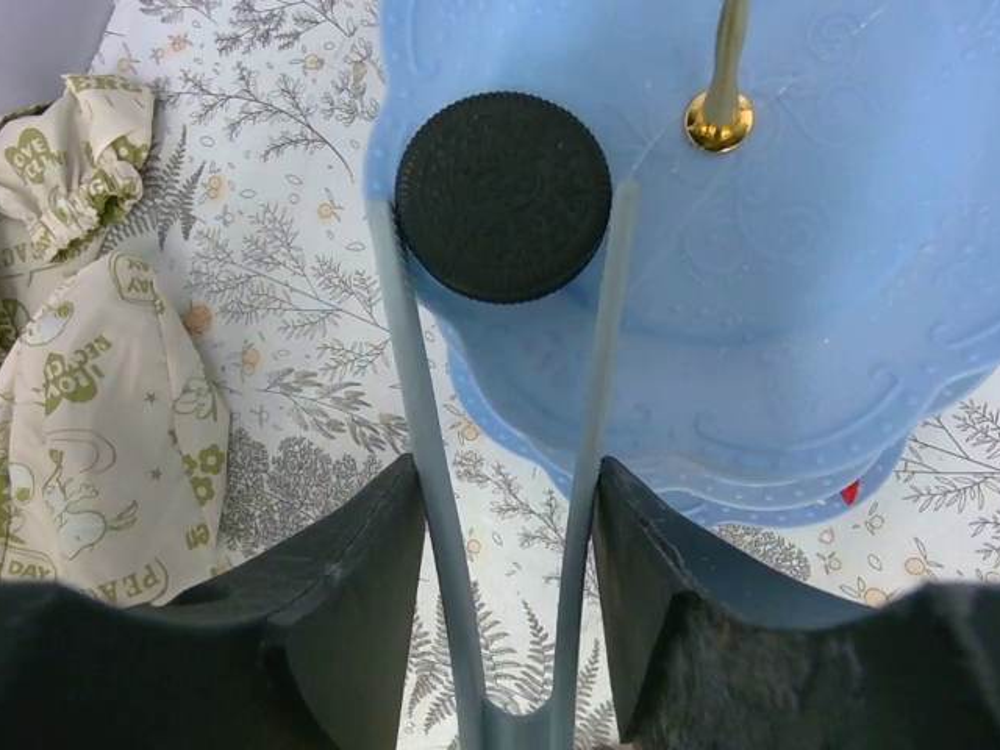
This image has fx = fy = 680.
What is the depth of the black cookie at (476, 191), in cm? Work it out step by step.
Real span ≈ 4.1 cm
Edges: (397, 176), (607, 218)
Span in the image = √((607 - 397)² + (218 - 176)²) = 214 px
Distance = focal length · real span / span in the image = 680 · 4.1 / 214 = 13.0 cm
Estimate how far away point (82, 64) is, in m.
0.45
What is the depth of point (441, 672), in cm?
37.7
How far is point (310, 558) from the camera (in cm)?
8.5
